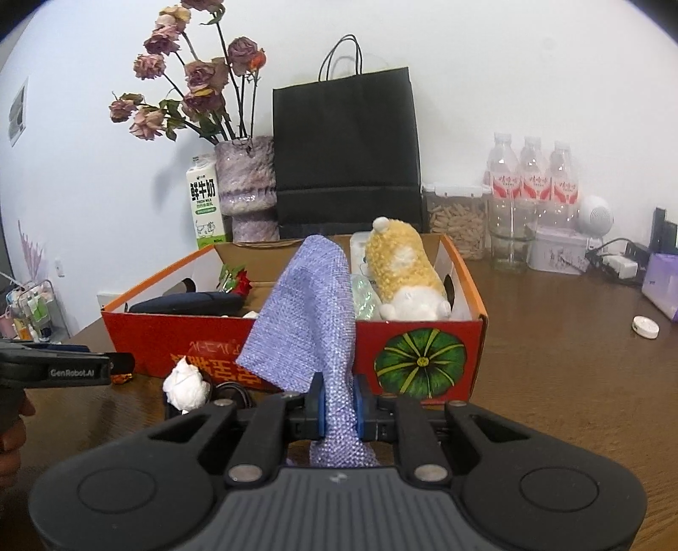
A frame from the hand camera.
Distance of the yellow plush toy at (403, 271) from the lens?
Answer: 10.4in
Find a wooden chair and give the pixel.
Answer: not found
